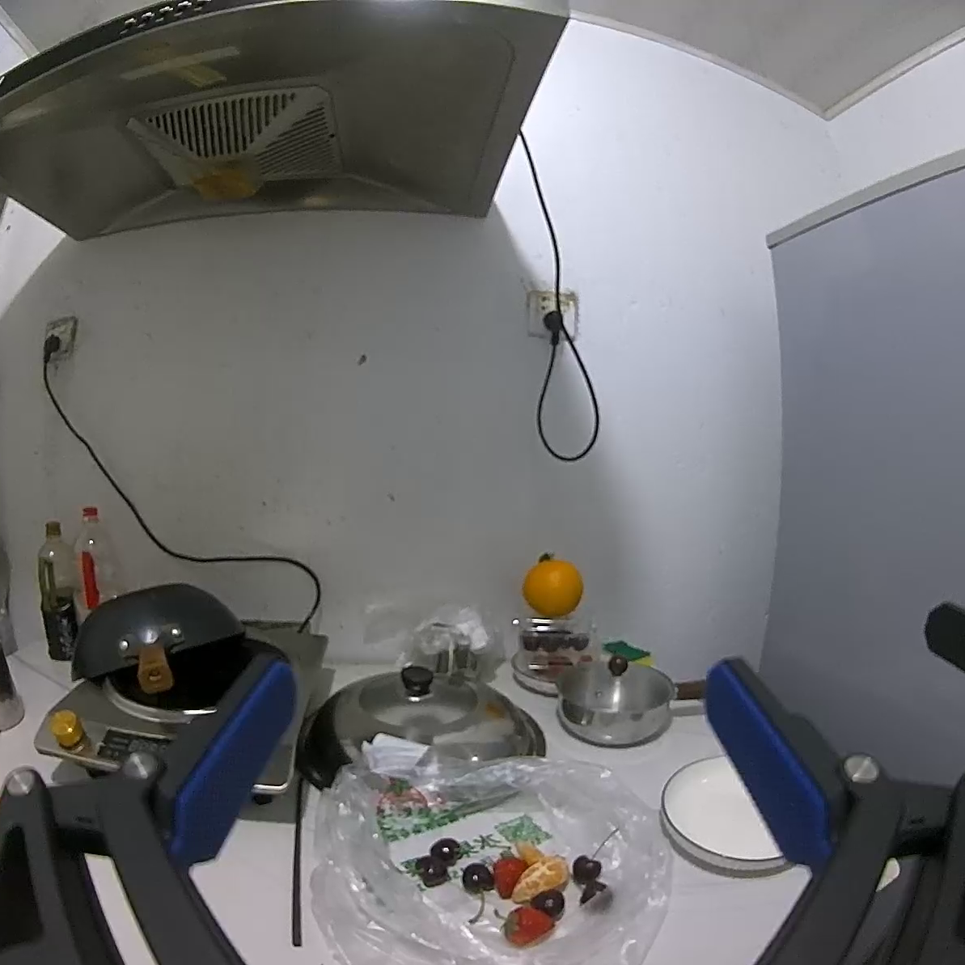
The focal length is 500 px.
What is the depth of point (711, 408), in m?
0.93
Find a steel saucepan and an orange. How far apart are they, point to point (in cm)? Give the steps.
Steel saucepan: at (622, 713), depth ≈ 58.0 cm
Orange: at (555, 589), depth ≈ 73.9 cm
Offset in the image plane ≈ 15.8 cm
Depth offset = 73.9 - 58.0 = 15.9 cm
Straight-line distance = √(offset in the image plane² + depth offset²) = √(15.8² + 15.9²) = 22.4 cm
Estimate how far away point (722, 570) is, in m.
0.97
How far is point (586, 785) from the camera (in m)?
0.45
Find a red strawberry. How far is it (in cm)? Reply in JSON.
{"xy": [528, 925], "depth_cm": 28.3}
